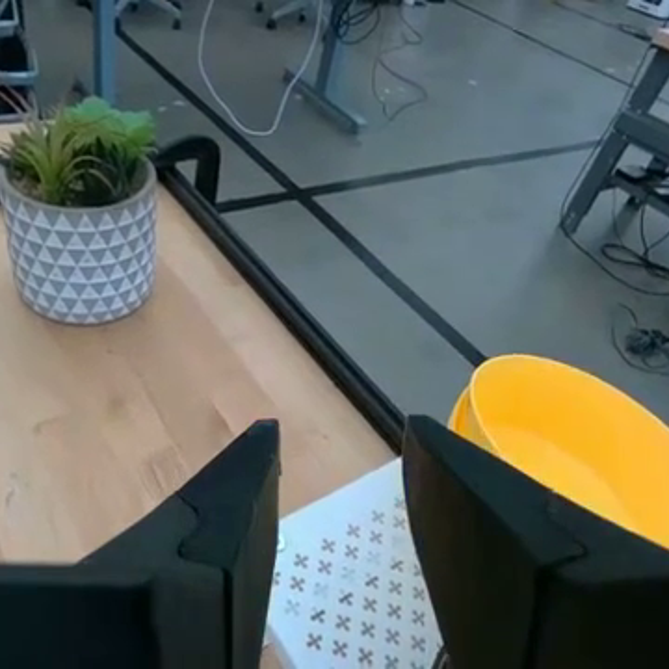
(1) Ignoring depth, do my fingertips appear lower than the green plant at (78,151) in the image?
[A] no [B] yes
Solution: [B]
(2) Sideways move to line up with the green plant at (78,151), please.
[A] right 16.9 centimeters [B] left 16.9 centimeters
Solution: [B]
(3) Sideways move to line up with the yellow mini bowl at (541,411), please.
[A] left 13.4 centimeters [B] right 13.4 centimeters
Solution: [B]
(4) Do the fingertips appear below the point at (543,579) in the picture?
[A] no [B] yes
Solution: [A]
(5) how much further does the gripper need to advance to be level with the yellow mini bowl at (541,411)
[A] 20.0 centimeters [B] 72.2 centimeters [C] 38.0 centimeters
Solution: [A]
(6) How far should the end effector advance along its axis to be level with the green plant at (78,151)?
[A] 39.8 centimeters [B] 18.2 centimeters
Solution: [A]
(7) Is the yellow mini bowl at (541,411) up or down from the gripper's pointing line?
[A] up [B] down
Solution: [B]
